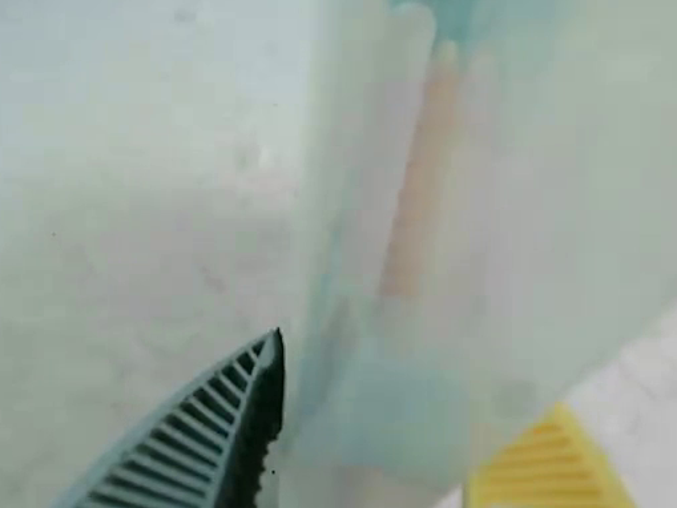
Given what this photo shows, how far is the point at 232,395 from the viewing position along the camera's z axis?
0.106m

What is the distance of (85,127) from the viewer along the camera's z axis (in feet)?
0.901

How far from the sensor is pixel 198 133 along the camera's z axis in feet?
0.898

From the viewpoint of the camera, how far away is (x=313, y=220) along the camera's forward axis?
0.770 ft

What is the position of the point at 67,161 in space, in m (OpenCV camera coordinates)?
(-0.121, -0.041, 0.263)

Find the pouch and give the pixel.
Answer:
[494,178]

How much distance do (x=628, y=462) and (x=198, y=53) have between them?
25.8cm

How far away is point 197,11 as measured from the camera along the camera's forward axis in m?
0.321

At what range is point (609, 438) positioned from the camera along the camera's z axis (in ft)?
0.662

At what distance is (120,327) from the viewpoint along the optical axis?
0.723ft

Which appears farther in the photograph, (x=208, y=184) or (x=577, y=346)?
(x=208, y=184)

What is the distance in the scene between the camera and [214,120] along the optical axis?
0.279 meters

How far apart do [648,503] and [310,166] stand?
16.8 centimetres

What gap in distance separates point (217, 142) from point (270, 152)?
2.5 centimetres

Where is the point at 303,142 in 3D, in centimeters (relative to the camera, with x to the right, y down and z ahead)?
(-1.5, -4.9, 26.5)

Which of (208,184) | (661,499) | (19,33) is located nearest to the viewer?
(661,499)

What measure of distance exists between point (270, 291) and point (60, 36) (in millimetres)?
193

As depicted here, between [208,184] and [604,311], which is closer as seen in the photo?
[604,311]
